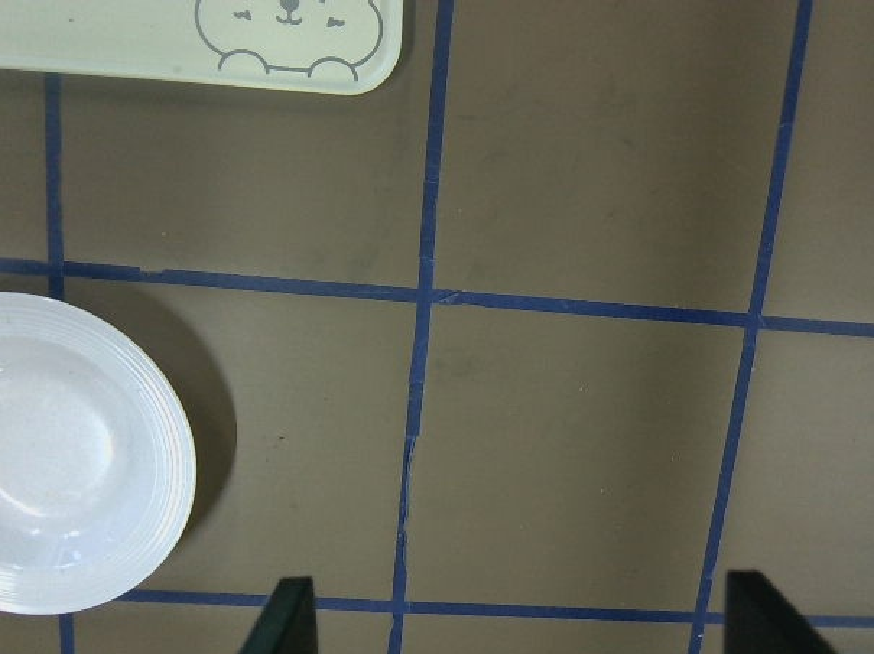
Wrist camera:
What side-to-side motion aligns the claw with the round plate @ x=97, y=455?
27.1 centimetres to the left
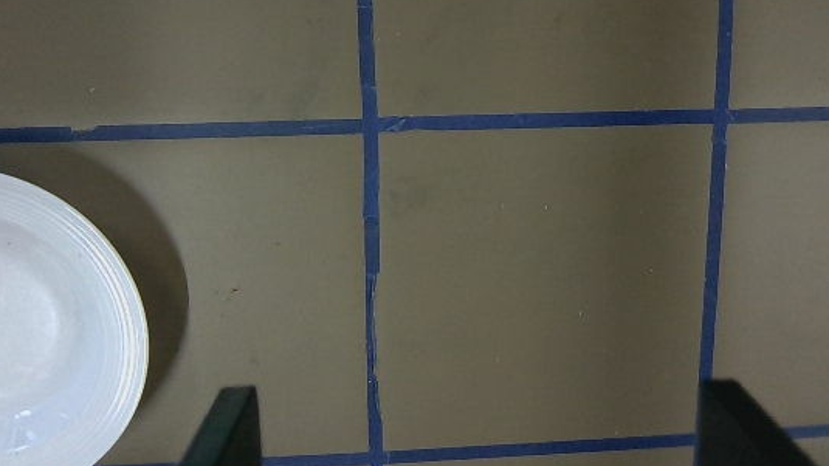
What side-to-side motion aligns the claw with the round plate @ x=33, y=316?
26.9 centimetres to the left
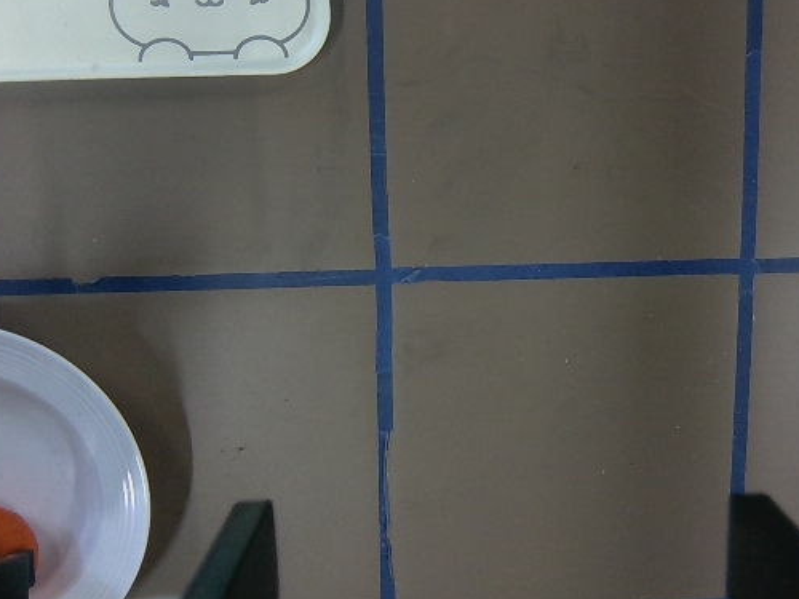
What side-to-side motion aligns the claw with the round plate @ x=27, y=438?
27.1 centimetres to the left
